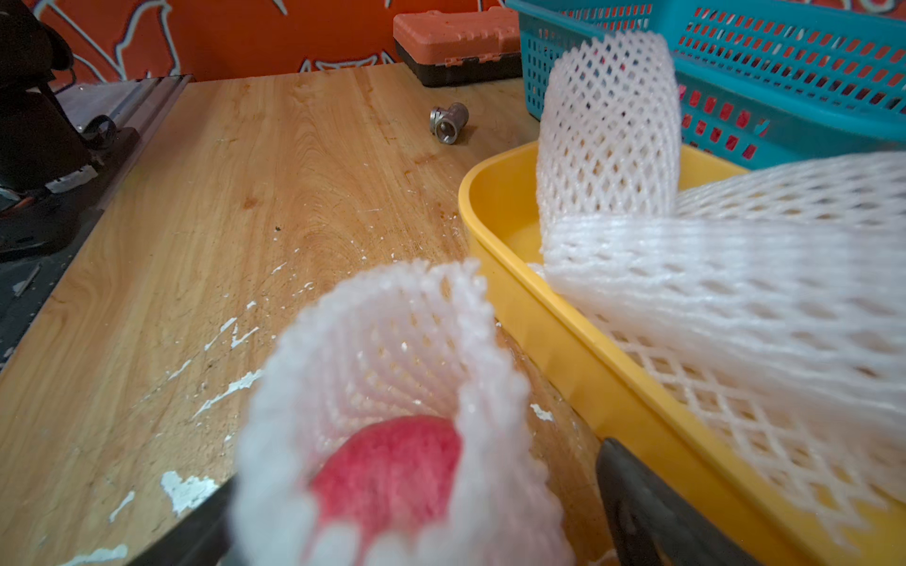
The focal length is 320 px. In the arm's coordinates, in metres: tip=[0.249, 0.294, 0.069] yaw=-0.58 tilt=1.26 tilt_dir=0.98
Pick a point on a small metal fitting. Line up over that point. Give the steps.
Small metal fitting: pixel (448, 125)
Spot straight below the gripper: (441, 504)
Gap right in the picture ≈ 0.004 m
Gap up in the picture ≈ 0.322 m
Picture right, in the arm's axes = (cos(yaw), sin(yaw)) = (cos(-0.58), sin(-0.58)) = (0.836, -0.548)
Picture up, in the arm's axes = (-sin(yaw), cos(yaw)) = (0.548, 0.836)
Move = gap right × picture right + gap up × picture up = 0.004 × (0.836, -0.548) + 0.322 × (0.548, 0.836) = (0.180, 0.267) m
New position = tip + move = (0.249, 0.294) + (0.180, 0.267) = (0.429, 0.561) m
Length of the move = √(0.180² + 0.267²) = 0.322 m
Already lined up (within 0.02 m)? 0.322 ≥ 0.02, so no
